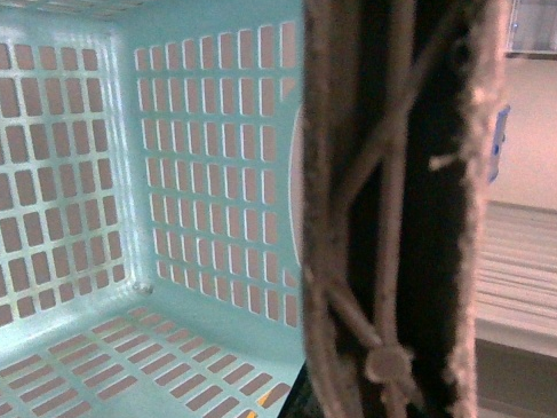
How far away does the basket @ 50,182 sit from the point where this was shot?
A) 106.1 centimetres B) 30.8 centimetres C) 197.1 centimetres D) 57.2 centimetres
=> B) 30.8 centimetres
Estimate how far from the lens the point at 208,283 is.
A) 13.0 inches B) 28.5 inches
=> A) 13.0 inches
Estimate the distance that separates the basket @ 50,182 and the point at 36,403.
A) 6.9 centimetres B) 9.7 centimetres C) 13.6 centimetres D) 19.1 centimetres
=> C) 13.6 centimetres
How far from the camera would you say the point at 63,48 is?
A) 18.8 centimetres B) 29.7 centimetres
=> B) 29.7 centimetres
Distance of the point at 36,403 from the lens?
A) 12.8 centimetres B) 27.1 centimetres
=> B) 27.1 centimetres
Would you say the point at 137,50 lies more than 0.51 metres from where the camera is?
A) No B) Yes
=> A) No
